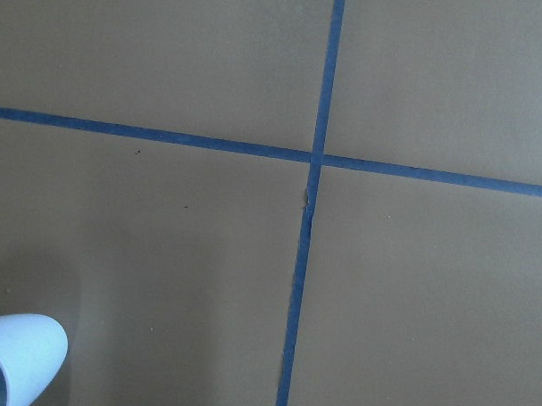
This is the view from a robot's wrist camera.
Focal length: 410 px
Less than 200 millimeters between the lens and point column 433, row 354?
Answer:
Nope.
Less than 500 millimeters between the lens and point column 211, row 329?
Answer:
Yep.
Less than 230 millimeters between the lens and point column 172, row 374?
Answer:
Nope.
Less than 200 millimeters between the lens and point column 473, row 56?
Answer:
Nope.
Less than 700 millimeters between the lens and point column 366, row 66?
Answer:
Yep.
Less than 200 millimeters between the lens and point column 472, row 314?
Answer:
Nope.
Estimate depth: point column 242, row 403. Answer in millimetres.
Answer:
~365 millimeters.
